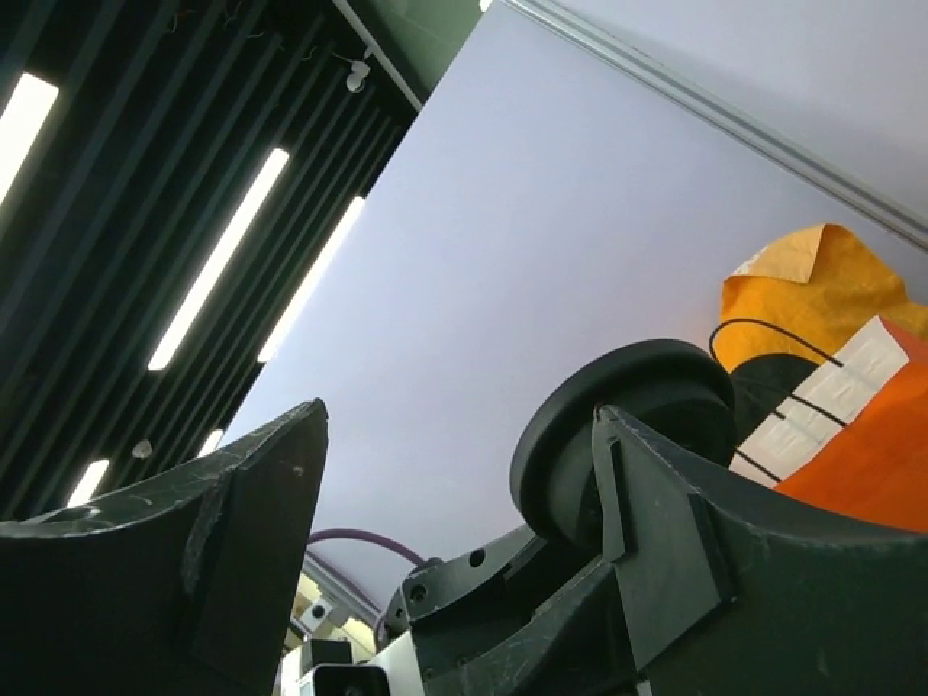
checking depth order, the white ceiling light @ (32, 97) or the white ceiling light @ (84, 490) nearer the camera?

white ceiling light @ (32, 97)

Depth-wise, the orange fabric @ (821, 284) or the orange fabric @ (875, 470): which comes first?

orange fabric @ (875, 470)

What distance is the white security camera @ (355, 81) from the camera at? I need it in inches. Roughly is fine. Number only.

98

